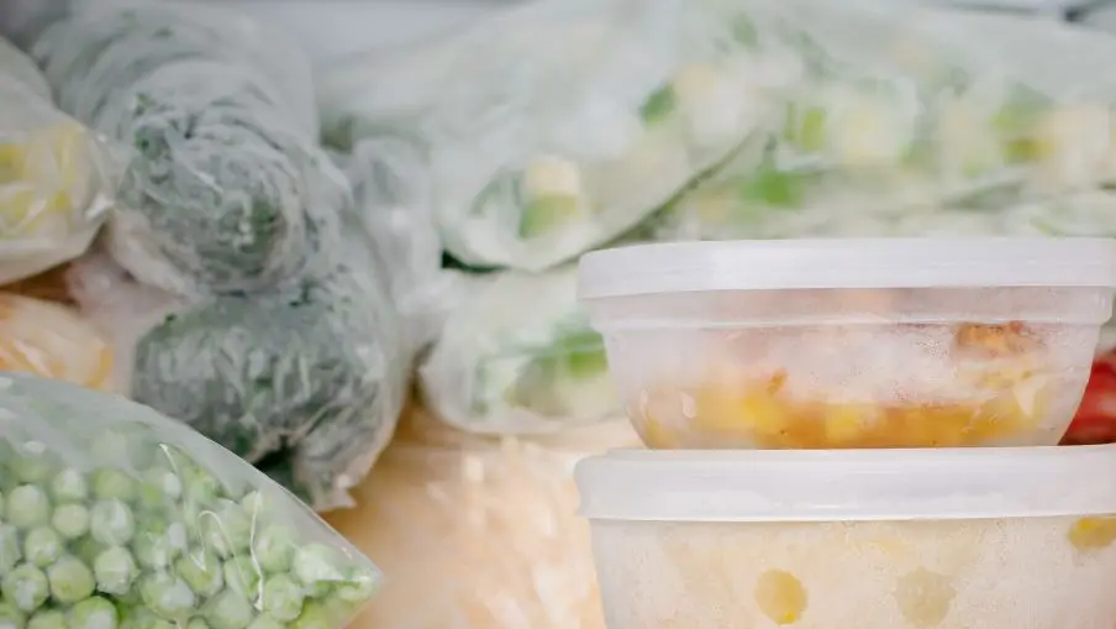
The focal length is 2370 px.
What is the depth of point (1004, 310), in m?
0.517
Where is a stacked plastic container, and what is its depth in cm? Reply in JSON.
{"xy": [859, 536], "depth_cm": 49.9}
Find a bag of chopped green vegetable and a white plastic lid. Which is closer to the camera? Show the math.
Bag of chopped green vegetable: at (519, 358), depth ≈ 57.2 cm
White plastic lid: at (859, 482), depth ≈ 49.6 cm
Depths: 49.6 < 57.2
Closer to the camera: white plastic lid
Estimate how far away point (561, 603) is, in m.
0.583
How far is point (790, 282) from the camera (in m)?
0.506
